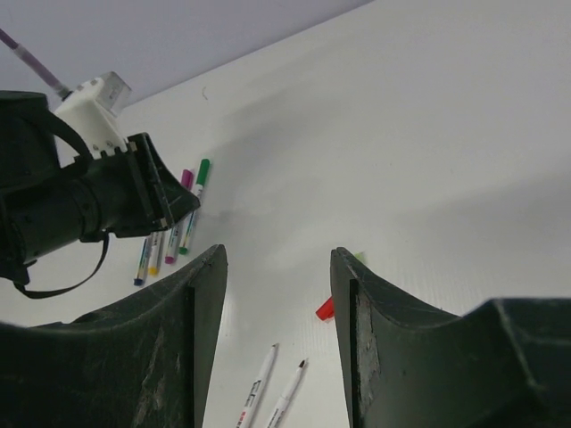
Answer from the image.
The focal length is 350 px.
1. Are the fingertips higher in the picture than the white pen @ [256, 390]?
yep
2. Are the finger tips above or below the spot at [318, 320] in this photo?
above
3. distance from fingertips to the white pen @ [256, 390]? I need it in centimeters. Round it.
23 cm
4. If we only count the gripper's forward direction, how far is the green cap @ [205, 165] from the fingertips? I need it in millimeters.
282 mm
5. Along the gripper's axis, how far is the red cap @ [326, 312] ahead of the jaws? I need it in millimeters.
53 mm
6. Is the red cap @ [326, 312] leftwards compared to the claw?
nope
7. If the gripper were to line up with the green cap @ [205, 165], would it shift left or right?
left
